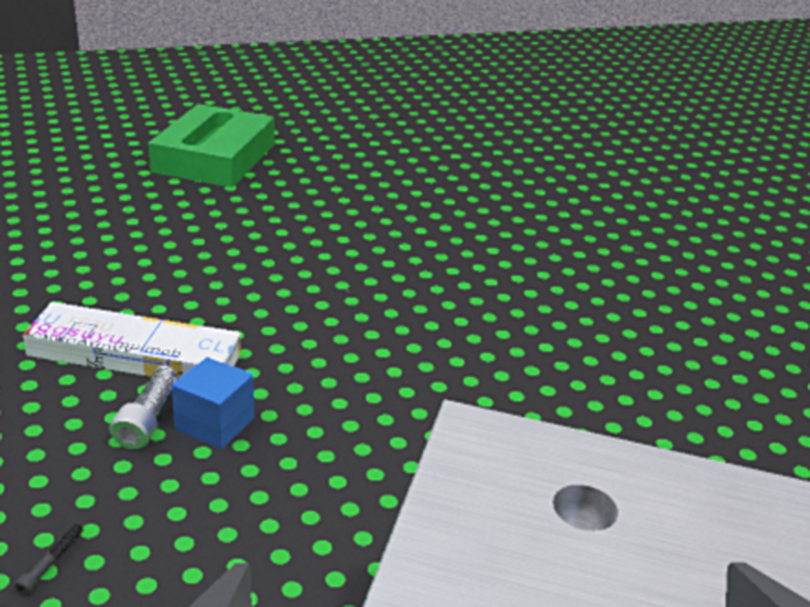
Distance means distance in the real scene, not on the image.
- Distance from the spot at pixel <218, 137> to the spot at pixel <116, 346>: 209 mm
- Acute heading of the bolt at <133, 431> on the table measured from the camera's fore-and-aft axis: 7°
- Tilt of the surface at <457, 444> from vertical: 90°
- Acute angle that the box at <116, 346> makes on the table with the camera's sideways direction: 10°
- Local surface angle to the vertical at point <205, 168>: 0°
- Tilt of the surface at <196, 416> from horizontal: 90°
